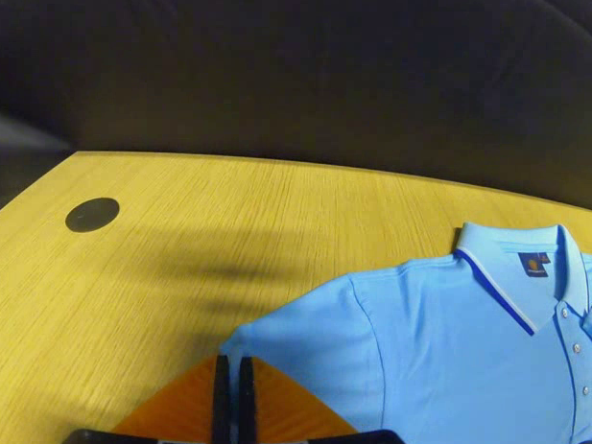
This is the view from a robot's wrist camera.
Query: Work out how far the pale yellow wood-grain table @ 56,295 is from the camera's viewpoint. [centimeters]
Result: 14.8 cm
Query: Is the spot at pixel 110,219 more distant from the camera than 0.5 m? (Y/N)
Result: N
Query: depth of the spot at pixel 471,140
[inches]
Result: 9.7 in
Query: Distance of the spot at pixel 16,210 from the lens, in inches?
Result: 8.0 in
